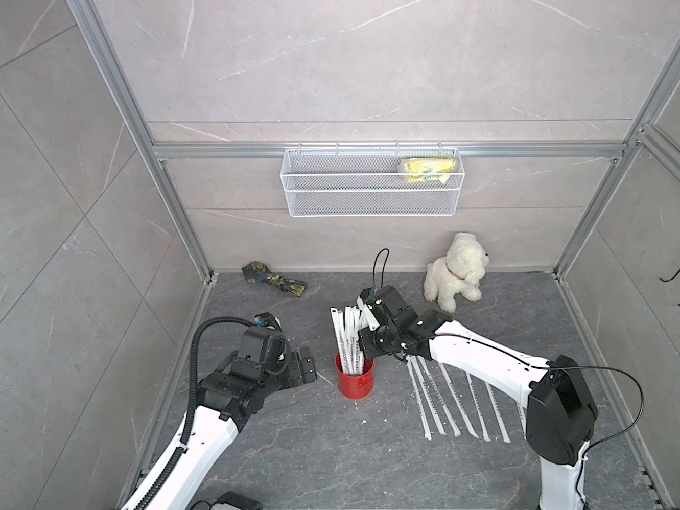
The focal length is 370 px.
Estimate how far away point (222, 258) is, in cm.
123.6
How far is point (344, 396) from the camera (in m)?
0.951
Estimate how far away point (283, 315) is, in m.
1.121
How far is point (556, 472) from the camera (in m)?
0.565
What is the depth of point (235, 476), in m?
0.834
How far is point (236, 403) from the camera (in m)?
0.507
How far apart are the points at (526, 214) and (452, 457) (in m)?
0.721
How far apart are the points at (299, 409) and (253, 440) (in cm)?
12.6
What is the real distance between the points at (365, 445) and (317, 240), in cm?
63.6
